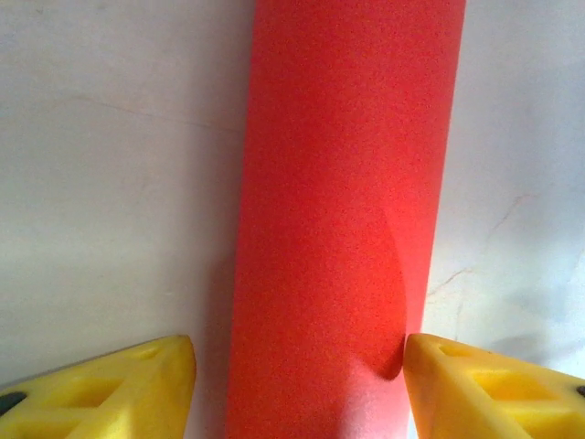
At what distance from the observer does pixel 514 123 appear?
0.537ft

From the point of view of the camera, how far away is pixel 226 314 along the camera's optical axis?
10.0 cm

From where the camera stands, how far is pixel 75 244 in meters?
0.077

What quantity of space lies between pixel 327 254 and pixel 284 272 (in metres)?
0.011

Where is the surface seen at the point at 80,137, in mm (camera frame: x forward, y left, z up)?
(74, 44, 17)

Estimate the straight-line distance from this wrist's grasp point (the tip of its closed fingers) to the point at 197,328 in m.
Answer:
0.028

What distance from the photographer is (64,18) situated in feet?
0.226

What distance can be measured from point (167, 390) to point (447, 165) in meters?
0.123

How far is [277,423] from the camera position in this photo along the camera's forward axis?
87 millimetres

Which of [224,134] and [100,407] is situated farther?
[224,134]

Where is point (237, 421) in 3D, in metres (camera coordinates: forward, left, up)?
(0.090, 0.014, -0.051)

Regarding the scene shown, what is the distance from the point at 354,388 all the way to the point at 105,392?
57mm

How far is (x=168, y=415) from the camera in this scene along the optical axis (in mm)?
78

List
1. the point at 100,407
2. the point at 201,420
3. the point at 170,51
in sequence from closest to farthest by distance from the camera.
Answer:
1. the point at 100,407
2. the point at 170,51
3. the point at 201,420

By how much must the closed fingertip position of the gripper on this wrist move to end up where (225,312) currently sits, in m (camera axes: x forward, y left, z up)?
(0.006, 0.020, 0.009)

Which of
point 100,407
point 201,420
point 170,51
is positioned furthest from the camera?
point 201,420

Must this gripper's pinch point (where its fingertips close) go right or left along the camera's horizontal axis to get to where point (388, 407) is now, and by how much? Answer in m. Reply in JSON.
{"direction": "right", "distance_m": 0.024}

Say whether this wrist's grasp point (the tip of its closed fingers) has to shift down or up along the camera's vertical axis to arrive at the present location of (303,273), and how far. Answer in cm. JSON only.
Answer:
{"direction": "up", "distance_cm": 2.2}

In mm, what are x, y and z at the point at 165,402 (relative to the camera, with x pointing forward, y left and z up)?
(76, 27, -39)

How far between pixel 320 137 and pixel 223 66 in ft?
0.102

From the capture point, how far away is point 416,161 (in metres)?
0.091

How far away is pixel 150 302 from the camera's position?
0.088 m

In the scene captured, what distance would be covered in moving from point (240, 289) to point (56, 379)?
0.041 meters

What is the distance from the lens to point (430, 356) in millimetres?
77

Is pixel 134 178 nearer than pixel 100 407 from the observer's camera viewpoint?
No

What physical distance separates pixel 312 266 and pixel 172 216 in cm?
3.6
